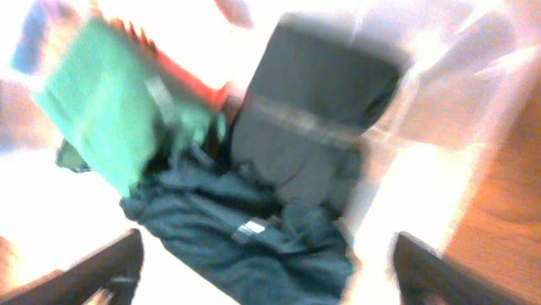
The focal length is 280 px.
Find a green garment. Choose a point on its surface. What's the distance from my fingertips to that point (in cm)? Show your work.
Where the fingertips would meet: pixel (267, 252), depth ≈ 9.5 cm
Green garment: pixel (122, 113), depth ≈ 23.6 cm
Ahead = object depth - fingertip depth = 23.6 - 9.5 = 14.1 cm
Right of the fingertips ≈ -12.5 cm
Down from the fingertips ≈ -6.8 cm
Straight-line distance = √(ahead² + right² + down²) = √(14.1² + (-12.5)² + (-6.8)²) = 20.0 cm
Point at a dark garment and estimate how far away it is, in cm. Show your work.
Position in the image: (271, 258)
Opposite edges: (139, 188), (344, 285)
Span in the image = √((344 - 139)² + (285 - 188)²) = 227 px
True span ≈ 18.4 cm
Distance from the camera = focal length · true span / span in the image = 280 · 18.4 / 227 = 22.7 cm
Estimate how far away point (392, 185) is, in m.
0.287
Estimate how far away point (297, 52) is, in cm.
24.8
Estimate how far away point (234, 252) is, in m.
0.225
